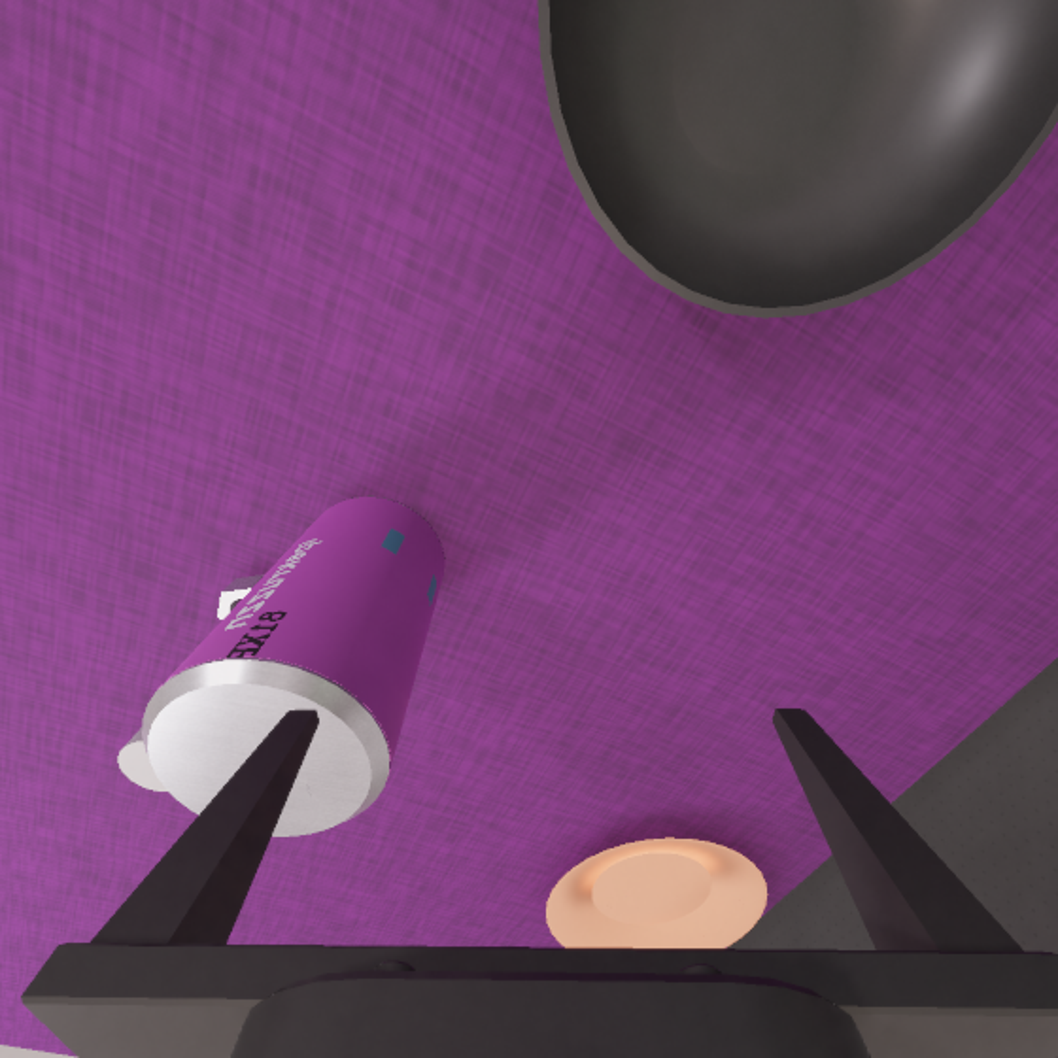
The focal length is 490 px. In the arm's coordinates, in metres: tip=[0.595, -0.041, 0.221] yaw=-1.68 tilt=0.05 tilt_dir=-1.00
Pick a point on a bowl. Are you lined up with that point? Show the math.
Bowl: at (794, 135)
Where the gripper would land: (529, 493)
Error right in the picture ≈ 0.096 m
Error up in the picture ≈ 0.133 m
Picture right, in the arm's axes = (cos(yaw), sin(yaw)) = (cos(-1.68), sin(-1.68)) = (-0.109, -0.994)
Picture up, in the arm's axes = (-sin(yaw), cos(yaw)) = (0.994, -0.109)
Move = error right · picture right + error up · picture up = 0.096 · (-0.109, -0.994) + 0.133 · (0.994, -0.109) = (0.122, -0.110) m
Goal = tip + move = (0.595, -0.041) + (0.122, -0.110) = (0.717, -0.151) m
Length of the move = √(0.122² + (-0.110)²) = 0.164 m
Lined up (within 0.02 m)? 0.164 ≥ 0.02, so no
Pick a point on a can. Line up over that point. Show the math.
Can: at (308, 656)
Where the gripper would land: (529, 493)
Error right in the picture ≈ -0.060 m
Error up in the picture ≈ -0.002 m
Picture right, in the arm's axes = (cos(yaw), sin(yaw)) = (cos(-1.68), sin(-1.68)) = (-0.109, -0.994)
Picture up, in the arm's axes = (-sin(yaw), cos(yaw)) = (0.994, -0.109)
Move = error right · picture right + error up · picture up = -0.060 · (-0.109, -0.994) + (-0.002) · (0.994, -0.109) = (0.005, 0.060) m
Goal = tip + move = (0.595, -0.041) + (0.005, 0.060) = (0.600, 0.019) m
Length of the move = √(0.005² + 0.060²) = 0.060 m
Already lined up (within 0.02 m)? 0.060 ≥ 0.02, so no
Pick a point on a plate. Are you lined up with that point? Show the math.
Plate: at (658, 898)
Where the gripper would land: (529, 493)
Error right in the picture ≈ 0.089 m
Error up in the picture ≈ -0.318 m
Picture right, in the arm's axes = (cos(yaw), sin(yaw)) = (cos(-1.68), sin(-1.68)) = (-0.109, -0.994)
Picture up, in the arm's axes = (-sin(yaw), cos(yaw)) = (0.994, -0.109)
Move = error right · picture right + error up · picture up = 0.089 · (-0.109, -0.994) + (-0.318) · (0.994, -0.109) = (-0.326, -0.054) m
Goal = tip + move = (0.595, -0.041) + (-0.326, -0.054) = (0.269, -0.095) m
Length of the move = √((-0.326)² + (-0.054)²) = 0.330 m
Lined up (within 0.02 m)? 0.330 ≥ 0.02, so no
